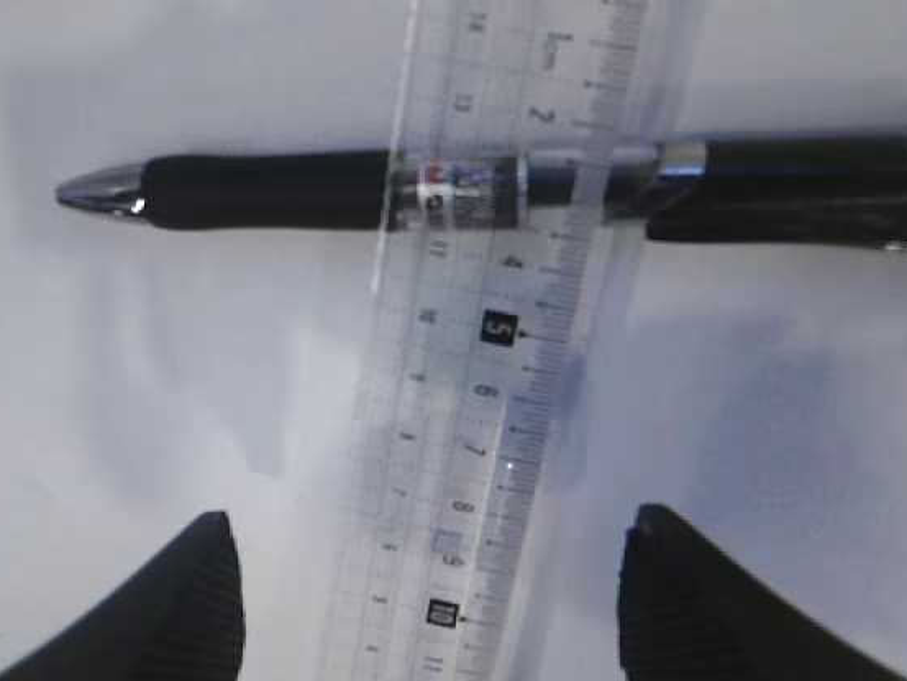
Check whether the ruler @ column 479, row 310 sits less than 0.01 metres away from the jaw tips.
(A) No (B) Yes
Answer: (A)
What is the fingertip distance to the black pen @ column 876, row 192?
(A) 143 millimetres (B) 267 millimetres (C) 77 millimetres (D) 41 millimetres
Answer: (C)
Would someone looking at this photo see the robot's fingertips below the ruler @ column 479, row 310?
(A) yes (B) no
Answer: (A)
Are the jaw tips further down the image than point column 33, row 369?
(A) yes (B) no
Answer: (A)
